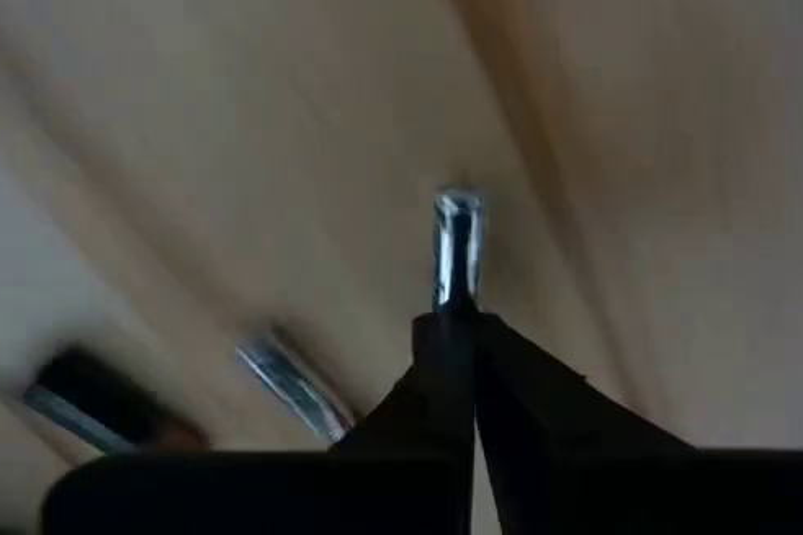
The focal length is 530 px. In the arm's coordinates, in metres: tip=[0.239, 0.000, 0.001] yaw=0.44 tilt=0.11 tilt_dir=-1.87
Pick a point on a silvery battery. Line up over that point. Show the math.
Silvery battery: at (457, 247)
Spot straight below the gripper: (470, 315)
Offset right in the image ≈ -0.003 m
Offset up in the image ≈ 0.018 m
Image right, in the arm's axes = (cos(yaw), sin(yaw)) = (cos(0.44), sin(0.44)) = (0.905, 0.426)
Image up, in the arm's axes = (-sin(yaw), cos(yaw)) = (-0.426, 0.905)
Move = offset right × image right + offset up × image up = -0.003 × (0.905, 0.426) + 0.018 × (-0.426, 0.905) = (-0.010, 0.015) m
Target = tip + move = (0.239, 0.000) + (-0.010, 0.015) = (0.229, 0.015) m
Length of the move = √((-0.010)² + 0.015²) = 0.018 m
Lined up already (within 0.02 m)? 0.018 < 0.02, so yes
